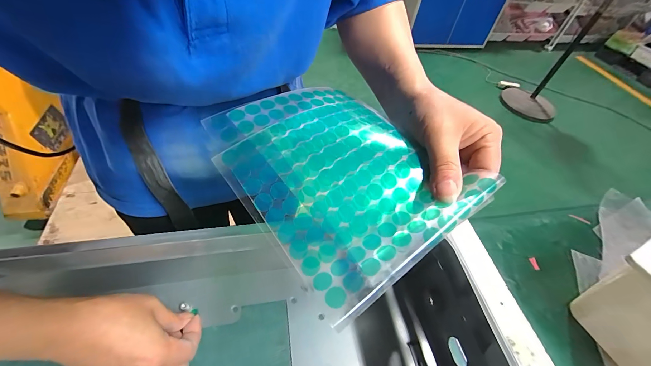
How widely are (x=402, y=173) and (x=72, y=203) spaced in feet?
4.347

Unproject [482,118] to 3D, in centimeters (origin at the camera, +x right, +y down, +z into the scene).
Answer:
(11.3, -4.7, 19.8)

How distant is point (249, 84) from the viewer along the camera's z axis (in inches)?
10.13

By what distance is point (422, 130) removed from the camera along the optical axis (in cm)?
20.2

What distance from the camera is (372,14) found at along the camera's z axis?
0.282 meters

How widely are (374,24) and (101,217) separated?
3.955 feet

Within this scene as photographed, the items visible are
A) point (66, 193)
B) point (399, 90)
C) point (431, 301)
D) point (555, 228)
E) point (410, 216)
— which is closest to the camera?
point (410, 216)

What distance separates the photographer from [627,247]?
0.395 m

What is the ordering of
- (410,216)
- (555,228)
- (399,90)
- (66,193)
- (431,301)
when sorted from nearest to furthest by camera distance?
(410,216), (399,90), (431,301), (555,228), (66,193)

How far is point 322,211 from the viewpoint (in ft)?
0.607

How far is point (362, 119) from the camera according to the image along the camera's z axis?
8.79 inches

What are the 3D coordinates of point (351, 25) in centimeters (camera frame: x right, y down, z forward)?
(2.8, -17.3, 30.3)

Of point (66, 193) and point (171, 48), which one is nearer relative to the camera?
point (171, 48)

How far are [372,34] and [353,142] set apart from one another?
146mm

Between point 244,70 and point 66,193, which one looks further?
point 66,193

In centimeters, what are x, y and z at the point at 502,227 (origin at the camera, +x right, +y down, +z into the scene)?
(25.8, 6.5, 40.1)

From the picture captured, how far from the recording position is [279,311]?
29.8cm

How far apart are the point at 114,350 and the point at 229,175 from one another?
6.14 inches

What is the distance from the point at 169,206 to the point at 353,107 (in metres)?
0.294

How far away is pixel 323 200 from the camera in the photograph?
0.611 feet

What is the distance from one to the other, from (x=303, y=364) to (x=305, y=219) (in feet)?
0.586

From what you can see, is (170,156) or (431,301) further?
(170,156)

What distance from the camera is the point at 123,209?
0.384 m
